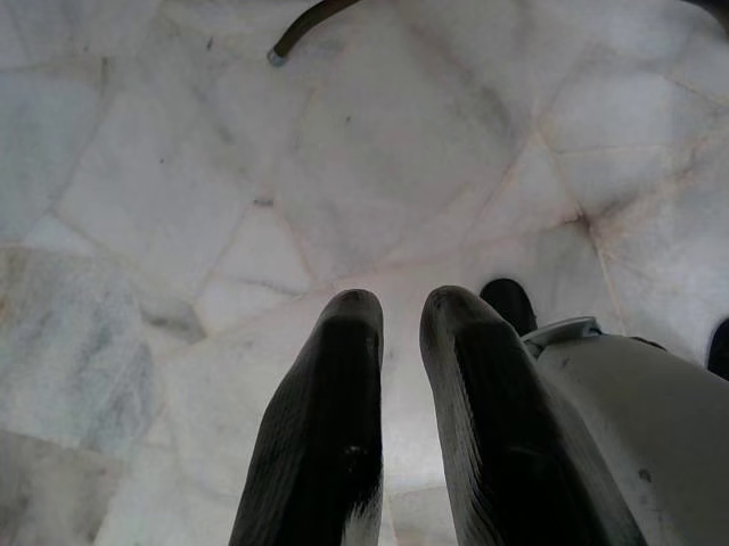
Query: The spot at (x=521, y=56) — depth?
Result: 65.7 cm
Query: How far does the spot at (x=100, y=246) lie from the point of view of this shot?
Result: 80.4 cm
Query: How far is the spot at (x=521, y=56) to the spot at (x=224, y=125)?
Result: 46.7 cm
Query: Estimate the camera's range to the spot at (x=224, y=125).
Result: 75.2 cm
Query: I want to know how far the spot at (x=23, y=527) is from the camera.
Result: 83.4 cm
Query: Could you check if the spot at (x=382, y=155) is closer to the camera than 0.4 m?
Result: no
